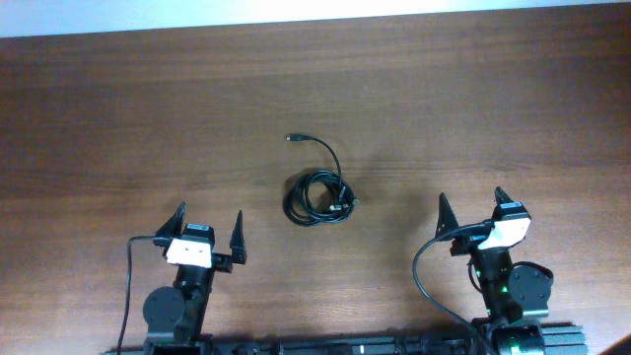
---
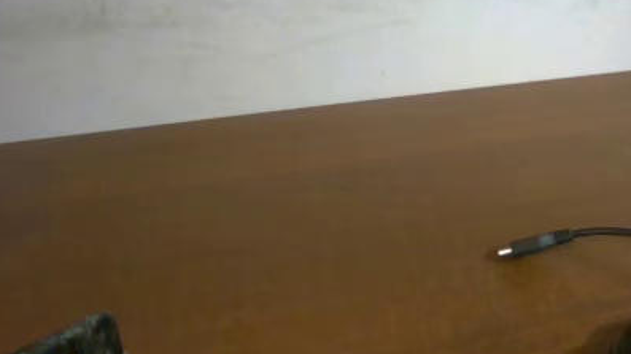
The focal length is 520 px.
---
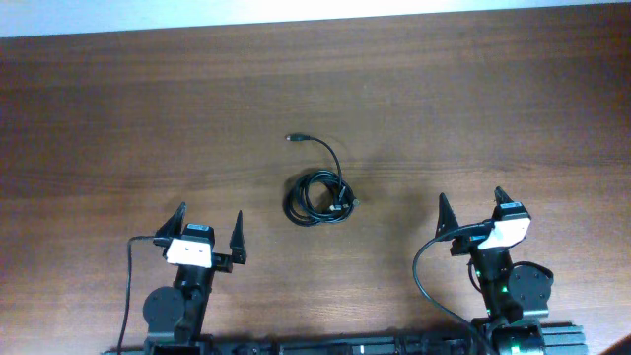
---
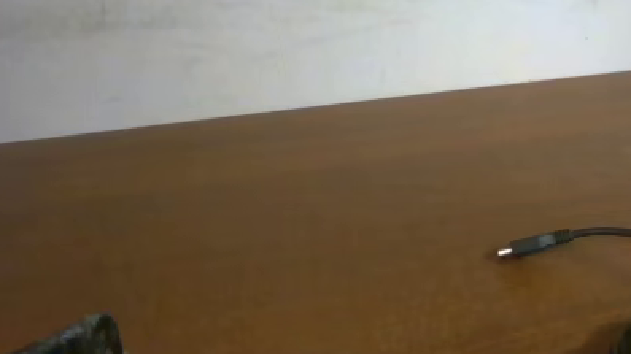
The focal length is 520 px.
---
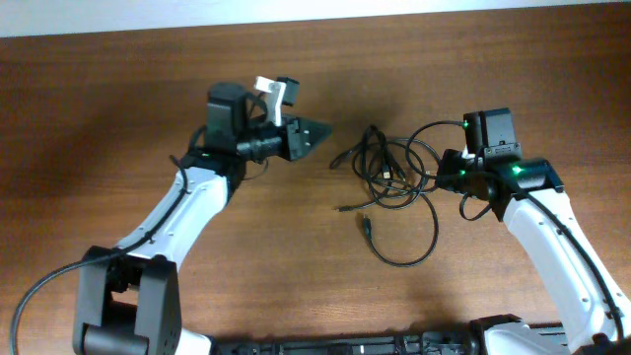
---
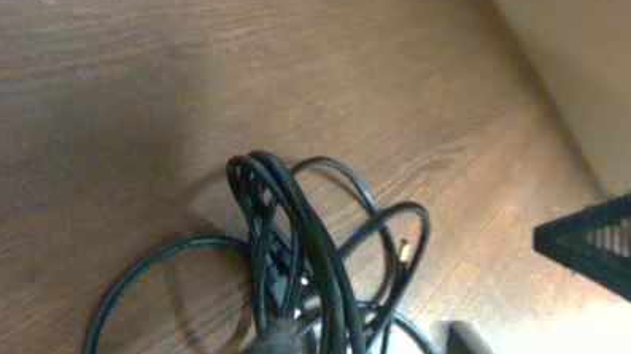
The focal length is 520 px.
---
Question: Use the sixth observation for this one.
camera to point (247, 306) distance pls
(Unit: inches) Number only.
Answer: 11.9

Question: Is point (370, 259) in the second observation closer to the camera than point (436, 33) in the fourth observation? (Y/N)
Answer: Y

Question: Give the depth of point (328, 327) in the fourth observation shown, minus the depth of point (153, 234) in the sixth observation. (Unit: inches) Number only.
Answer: 1.7

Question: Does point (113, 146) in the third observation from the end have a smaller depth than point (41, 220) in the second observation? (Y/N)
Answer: N

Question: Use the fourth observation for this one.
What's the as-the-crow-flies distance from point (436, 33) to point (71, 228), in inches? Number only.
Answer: 16.9

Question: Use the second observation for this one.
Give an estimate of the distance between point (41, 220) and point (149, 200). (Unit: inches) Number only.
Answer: 3.5

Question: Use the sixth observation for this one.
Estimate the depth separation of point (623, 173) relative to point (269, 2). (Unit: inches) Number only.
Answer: 14.1

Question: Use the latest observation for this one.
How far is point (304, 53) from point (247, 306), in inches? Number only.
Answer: 8.6

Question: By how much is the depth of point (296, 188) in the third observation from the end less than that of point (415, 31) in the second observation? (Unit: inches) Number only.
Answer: 4.6

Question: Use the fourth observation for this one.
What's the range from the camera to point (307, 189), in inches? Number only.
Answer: 18.5

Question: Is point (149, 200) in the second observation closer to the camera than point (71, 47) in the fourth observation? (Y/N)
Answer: Y

